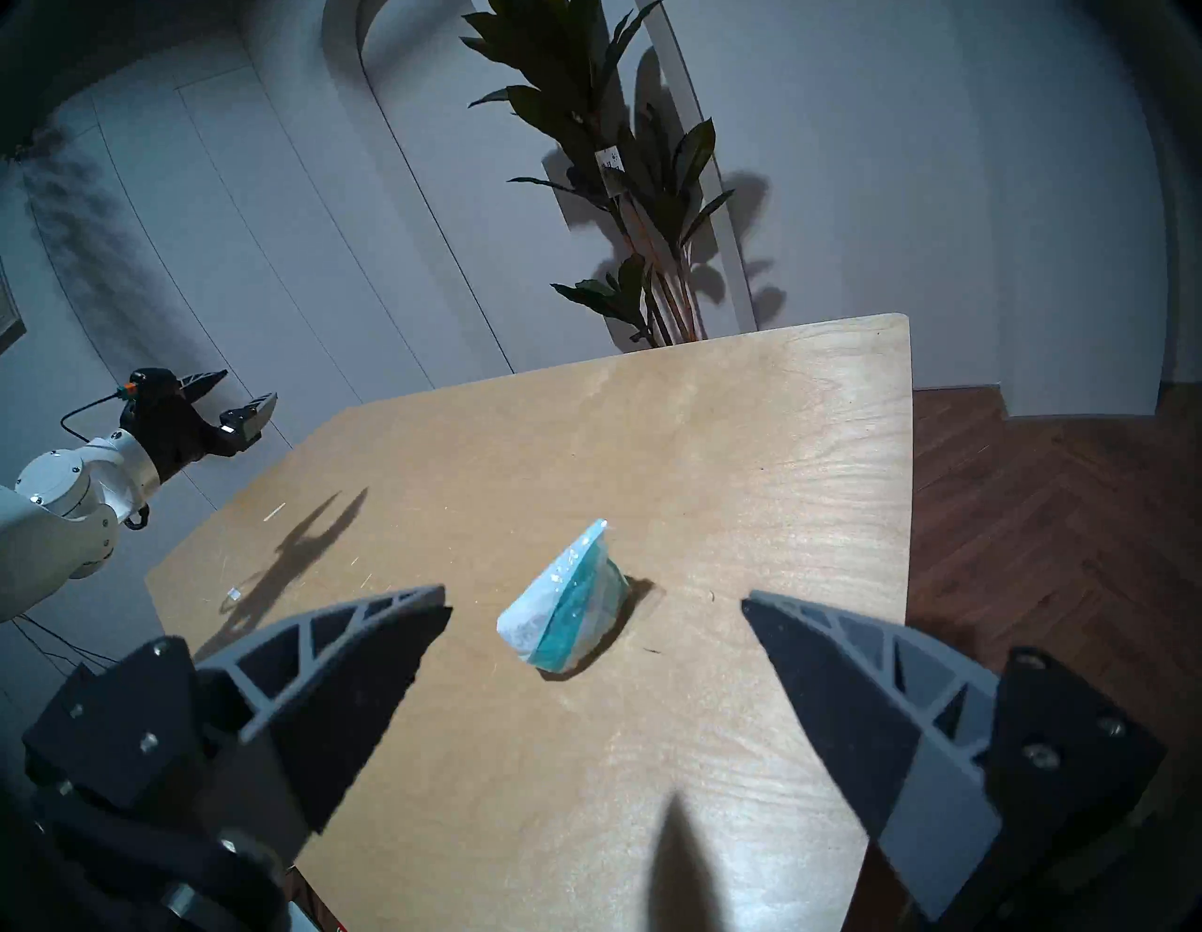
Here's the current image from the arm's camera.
The real-world width of the teal-white pouch is close to 0.048 meters.
From the look of it, the teal-white pouch is 0.240 meters from the camera.
The longest measurement of the teal-white pouch is around 0.071 meters.
